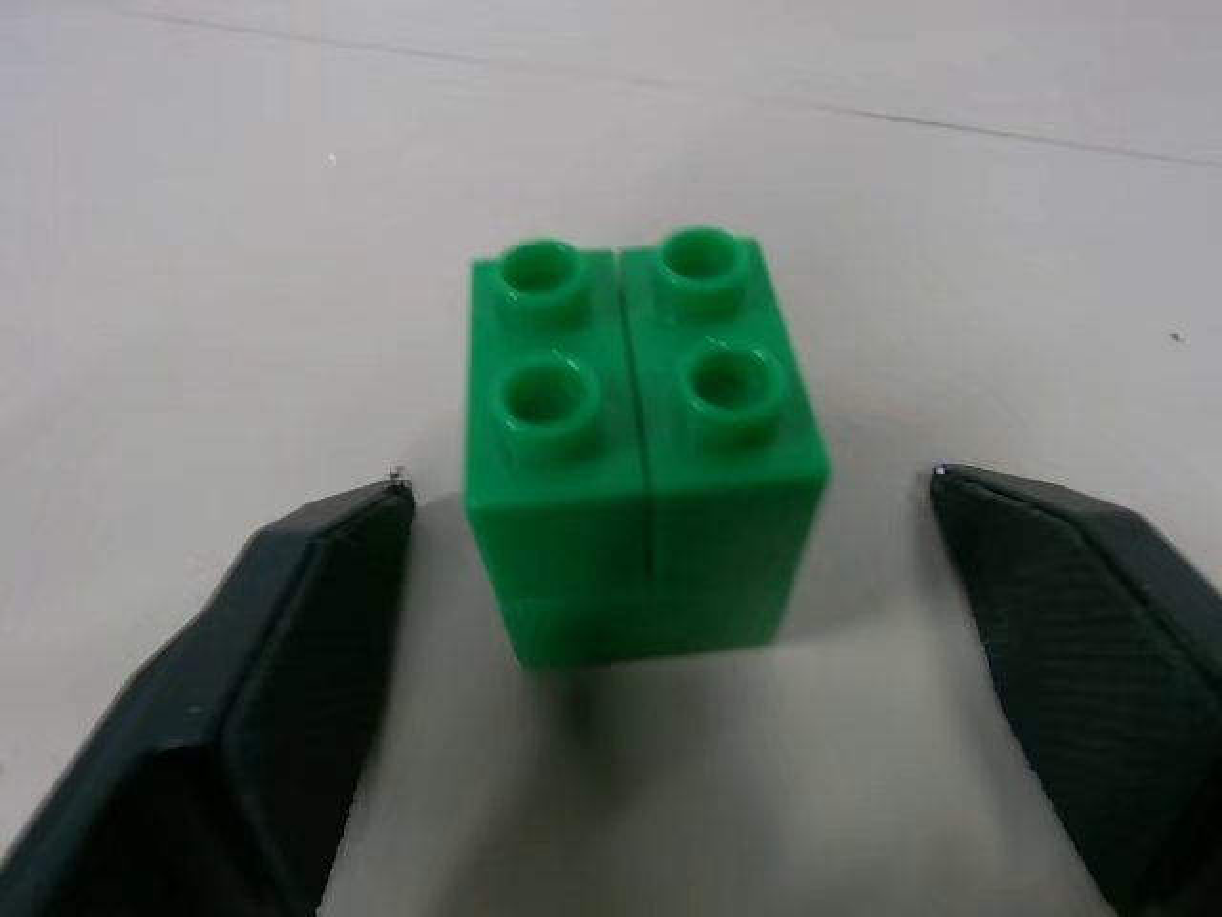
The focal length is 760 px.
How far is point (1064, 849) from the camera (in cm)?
7.8
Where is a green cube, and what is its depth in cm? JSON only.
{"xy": [558, 495], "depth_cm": 6.6}
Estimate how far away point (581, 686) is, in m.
0.088
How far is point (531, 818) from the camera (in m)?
0.080
